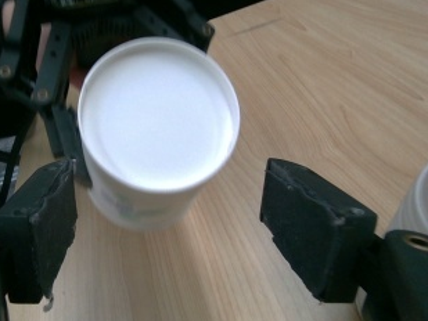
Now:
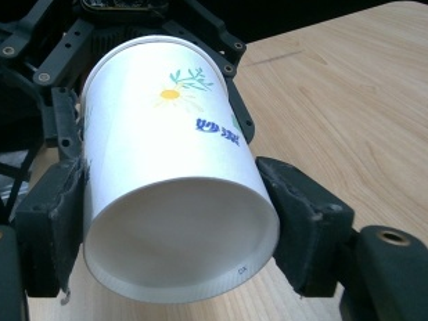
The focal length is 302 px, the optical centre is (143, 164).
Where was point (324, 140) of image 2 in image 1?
[301, 106]
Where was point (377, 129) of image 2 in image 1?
[351, 92]
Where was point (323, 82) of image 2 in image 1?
[301, 48]
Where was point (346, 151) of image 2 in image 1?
[321, 116]
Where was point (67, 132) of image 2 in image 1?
moved
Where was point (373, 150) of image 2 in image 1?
[346, 113]
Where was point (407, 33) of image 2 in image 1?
out of view
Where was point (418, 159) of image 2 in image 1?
[388, 119]
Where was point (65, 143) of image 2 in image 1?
moved
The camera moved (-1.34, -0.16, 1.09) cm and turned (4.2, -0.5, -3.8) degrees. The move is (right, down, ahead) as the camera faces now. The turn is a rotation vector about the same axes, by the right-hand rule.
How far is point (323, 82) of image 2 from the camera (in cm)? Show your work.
In image 1: (301, 48)
Lens distortion: small
Without the rotation = (301, 48) rotated by (-4.2, 0.5, 3.8) degrees = (307, 83)
Disparity in x = 307 - 323 = -16 px
Pixels from centre = 307 - 143 = 164 px
Depth = (focal length × move right - pixels from centre × move ahead) / disparity = (302 × (-1.34) - 164 × 1.09) / (-16) = (-404.68 - 178.76) / (-16) = -583.44 / (-16) = 36.5 cm
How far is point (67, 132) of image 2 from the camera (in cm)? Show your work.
In image 1: it moved, so can't triangulate
Depth by eye ≈ 13.0 cm
